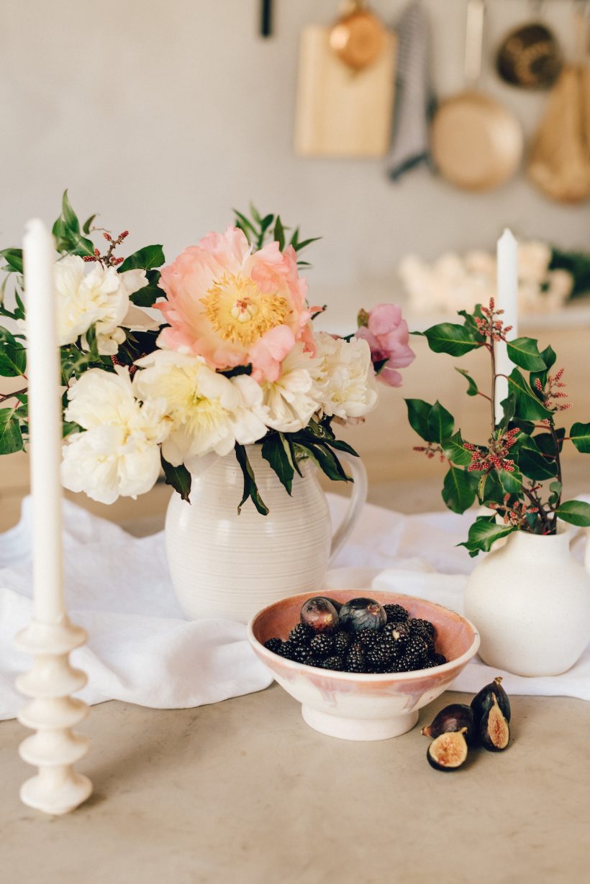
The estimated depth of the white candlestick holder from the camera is 0.874 m.
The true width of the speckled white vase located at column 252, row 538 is 0.168 m.
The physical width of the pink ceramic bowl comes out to 0.129 m.
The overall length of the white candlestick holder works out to 0.118 m.
